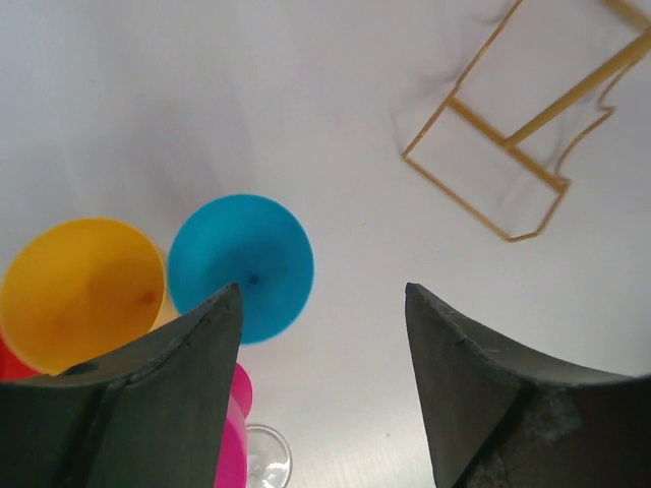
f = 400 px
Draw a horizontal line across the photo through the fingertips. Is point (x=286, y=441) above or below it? below
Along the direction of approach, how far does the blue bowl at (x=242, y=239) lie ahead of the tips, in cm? about 7.8 cm
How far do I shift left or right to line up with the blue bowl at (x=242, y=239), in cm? left 5.0 cm
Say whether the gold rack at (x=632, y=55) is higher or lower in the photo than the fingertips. higher
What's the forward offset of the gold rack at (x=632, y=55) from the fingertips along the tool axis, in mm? about 170 mm
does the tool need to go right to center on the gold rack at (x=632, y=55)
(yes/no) yes
